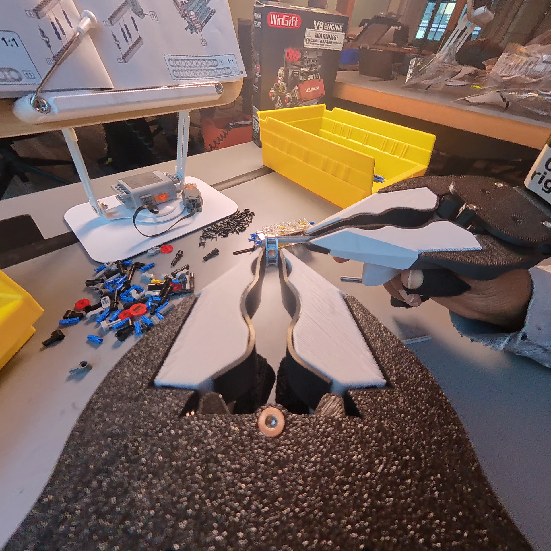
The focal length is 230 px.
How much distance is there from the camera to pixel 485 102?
498 mm

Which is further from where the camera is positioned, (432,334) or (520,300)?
(432,334)

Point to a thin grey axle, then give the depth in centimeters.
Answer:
(286, 238), 15.4 centimeters

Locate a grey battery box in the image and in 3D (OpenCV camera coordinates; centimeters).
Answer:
[149, 190], at (-18.9, -12.7, 34.7)

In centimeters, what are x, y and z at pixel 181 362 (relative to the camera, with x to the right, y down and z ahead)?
(-2.8, 2.6, 6.9)

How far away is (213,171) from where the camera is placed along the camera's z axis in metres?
0.503

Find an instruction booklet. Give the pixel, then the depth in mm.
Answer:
[119, 44], 221 mm

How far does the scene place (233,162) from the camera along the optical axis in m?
0.544

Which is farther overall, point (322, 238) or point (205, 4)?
point (205, 4)

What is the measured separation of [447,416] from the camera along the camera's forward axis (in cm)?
5.7

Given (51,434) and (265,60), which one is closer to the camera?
(51,434)

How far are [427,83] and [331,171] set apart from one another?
0.441m

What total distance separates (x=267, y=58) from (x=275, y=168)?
225 millimetres

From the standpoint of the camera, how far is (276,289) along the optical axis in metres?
0.287

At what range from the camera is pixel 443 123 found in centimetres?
48.9

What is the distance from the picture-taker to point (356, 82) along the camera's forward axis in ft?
1.962

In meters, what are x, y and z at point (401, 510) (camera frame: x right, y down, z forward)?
(0.022, 0.041, 0.040)

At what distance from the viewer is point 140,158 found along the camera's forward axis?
64.02 inches

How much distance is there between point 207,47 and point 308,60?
34.7 centimetres

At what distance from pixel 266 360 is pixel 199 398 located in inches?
6.65
